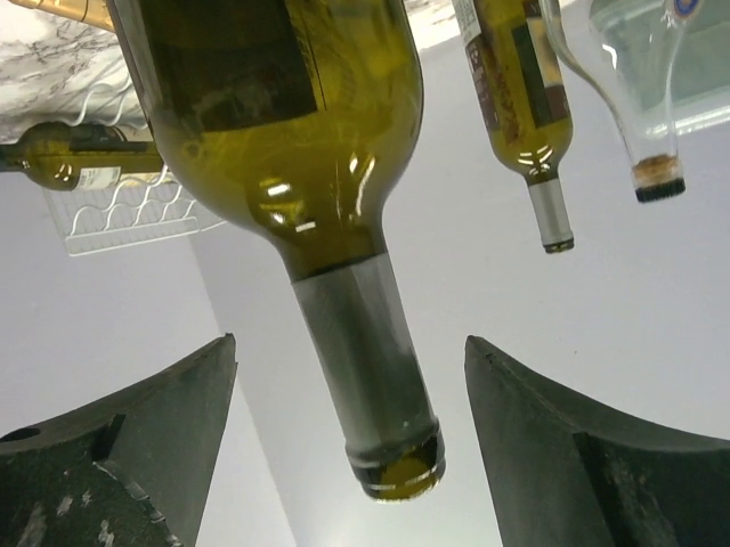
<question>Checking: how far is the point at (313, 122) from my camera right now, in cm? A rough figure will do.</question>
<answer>10</answer>
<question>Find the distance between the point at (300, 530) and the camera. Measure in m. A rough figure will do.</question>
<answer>0.93</answer>
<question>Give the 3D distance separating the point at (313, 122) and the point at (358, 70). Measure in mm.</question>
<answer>16</answer>
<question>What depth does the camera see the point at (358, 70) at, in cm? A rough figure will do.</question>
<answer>10</answer>
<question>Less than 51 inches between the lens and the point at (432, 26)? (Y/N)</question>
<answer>Y</answer>
